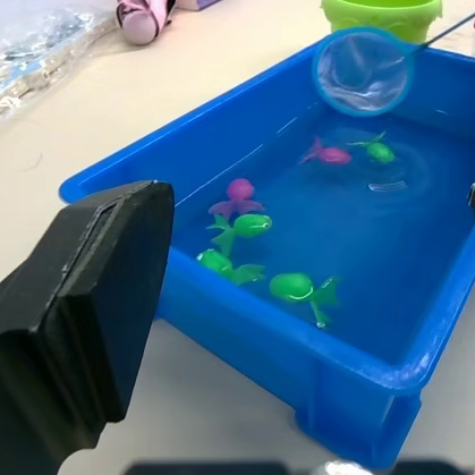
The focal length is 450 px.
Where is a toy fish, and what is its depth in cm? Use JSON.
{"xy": [238, 226], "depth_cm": 27.7}
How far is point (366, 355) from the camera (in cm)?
14.3
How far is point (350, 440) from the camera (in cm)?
17.9
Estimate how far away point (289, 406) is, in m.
0.20
